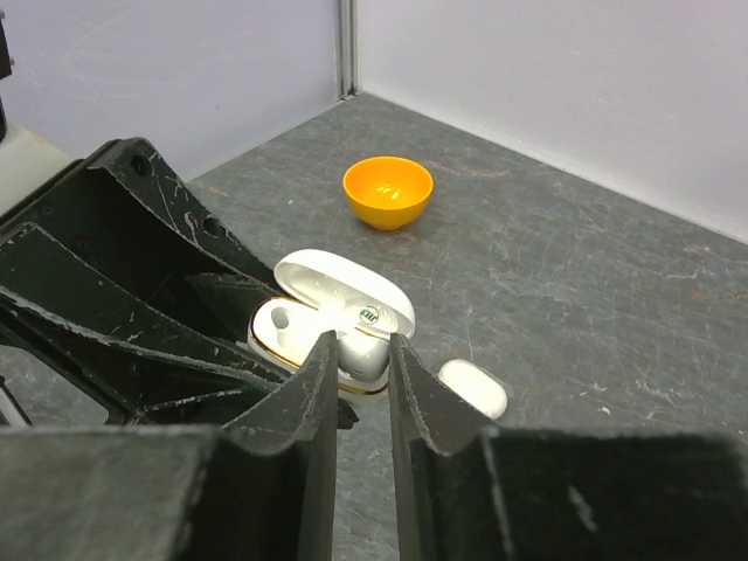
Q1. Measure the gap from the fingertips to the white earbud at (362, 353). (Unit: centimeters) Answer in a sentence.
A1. That's about 0.4 centimeters.

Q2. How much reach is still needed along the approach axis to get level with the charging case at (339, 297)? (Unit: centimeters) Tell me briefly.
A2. 2.0 centimeters forward.

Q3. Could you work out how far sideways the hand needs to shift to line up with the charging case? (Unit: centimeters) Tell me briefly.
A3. 0.9 centimeters left or so.

